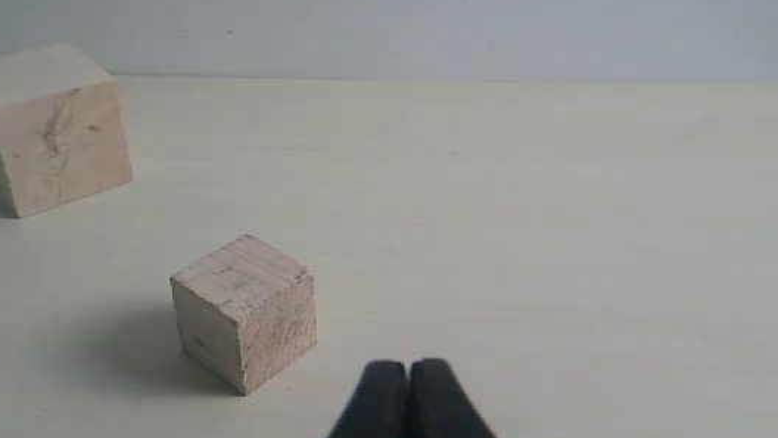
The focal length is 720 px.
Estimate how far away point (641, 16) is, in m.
0.670
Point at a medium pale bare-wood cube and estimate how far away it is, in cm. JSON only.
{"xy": [39, 108], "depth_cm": 45.2}
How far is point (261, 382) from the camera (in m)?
0.361
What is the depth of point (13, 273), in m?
0.427
